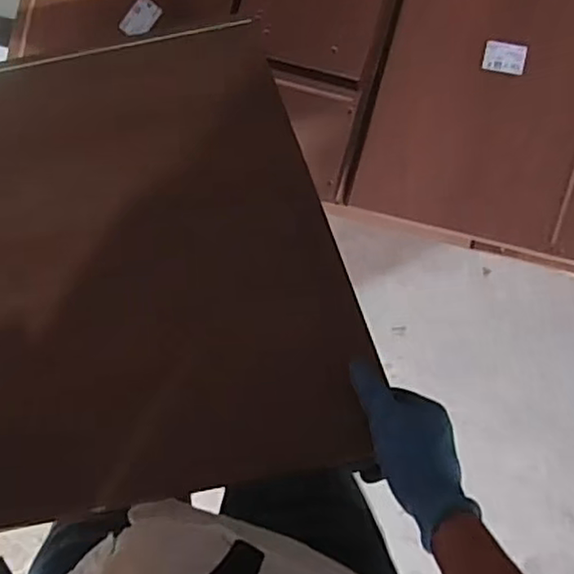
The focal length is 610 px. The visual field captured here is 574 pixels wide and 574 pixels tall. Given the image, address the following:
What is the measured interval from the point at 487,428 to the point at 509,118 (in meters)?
0.736

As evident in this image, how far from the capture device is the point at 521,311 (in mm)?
1450

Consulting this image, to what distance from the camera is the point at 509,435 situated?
1504 mm

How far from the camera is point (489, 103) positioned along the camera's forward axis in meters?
1.021

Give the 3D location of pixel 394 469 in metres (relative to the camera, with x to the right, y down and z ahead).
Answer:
(0.081, 0.147, 0.556)

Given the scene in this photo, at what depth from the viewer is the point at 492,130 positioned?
1035 millimetres

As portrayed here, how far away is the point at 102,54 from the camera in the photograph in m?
0.705

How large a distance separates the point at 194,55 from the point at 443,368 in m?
0.939

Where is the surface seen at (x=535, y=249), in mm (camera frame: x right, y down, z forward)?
(389, -71, 1099)

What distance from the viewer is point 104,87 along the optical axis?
2.330ft

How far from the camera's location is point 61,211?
665 mm

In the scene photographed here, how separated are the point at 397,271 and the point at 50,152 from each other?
2.794ft

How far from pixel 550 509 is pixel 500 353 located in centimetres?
38.1

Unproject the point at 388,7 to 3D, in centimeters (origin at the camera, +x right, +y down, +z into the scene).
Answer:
(14.9, -44.0, 96.6)

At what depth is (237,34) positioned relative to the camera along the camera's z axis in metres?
0.737

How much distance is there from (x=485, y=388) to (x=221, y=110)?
0.982m

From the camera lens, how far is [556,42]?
991mm
